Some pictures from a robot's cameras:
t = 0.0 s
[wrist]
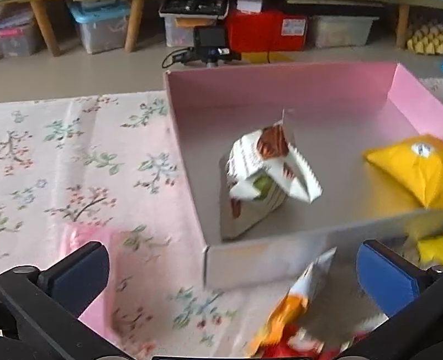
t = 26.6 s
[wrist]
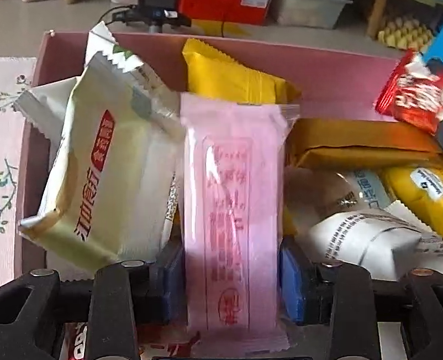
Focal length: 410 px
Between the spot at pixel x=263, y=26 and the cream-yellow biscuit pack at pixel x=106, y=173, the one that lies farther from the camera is the spot at pixel x=263, y=26.
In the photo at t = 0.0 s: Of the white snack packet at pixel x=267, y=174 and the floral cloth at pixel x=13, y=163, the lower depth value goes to the white snack packet.
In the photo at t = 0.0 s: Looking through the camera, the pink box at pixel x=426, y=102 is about 36.4 cm away.
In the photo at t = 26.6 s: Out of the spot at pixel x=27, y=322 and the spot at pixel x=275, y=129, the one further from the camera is the spot at pixel x=275, y=129.
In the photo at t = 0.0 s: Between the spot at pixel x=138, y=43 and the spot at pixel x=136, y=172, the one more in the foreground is the spot at pixel x=136, y=172.
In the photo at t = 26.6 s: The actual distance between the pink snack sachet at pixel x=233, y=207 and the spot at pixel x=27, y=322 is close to 7.8 cm.
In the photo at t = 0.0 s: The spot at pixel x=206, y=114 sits 37.5 cm from the camera.
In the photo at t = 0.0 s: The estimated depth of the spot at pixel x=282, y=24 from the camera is 109.7 cm.
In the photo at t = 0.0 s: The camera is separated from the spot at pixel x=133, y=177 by 32.6 cm.
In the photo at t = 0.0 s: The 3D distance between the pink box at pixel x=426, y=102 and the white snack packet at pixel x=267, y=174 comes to 21.0 cm.
